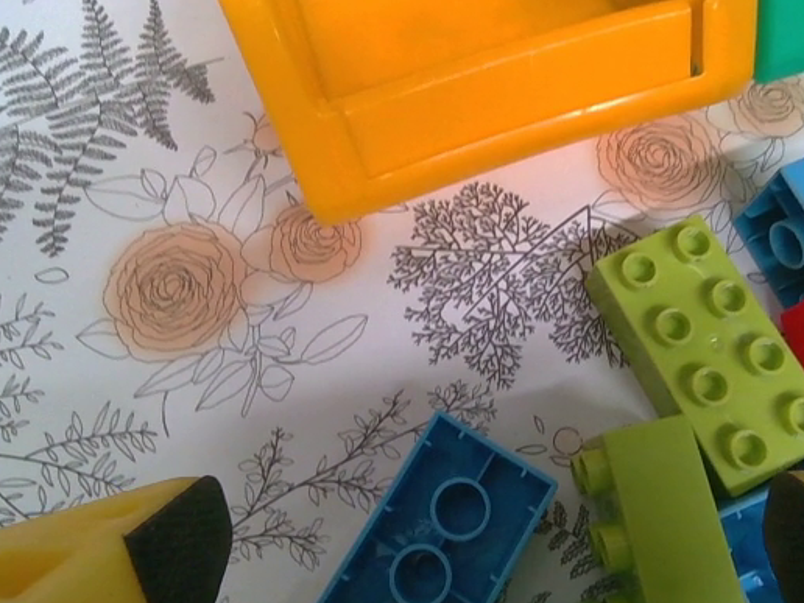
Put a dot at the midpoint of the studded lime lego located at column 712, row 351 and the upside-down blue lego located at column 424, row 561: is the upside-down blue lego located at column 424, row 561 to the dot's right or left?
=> left
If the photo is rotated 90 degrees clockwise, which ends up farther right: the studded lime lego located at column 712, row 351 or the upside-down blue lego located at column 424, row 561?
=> the studded lime lego
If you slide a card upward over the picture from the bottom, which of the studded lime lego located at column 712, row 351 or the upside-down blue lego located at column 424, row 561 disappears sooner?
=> the upside-down blue lego
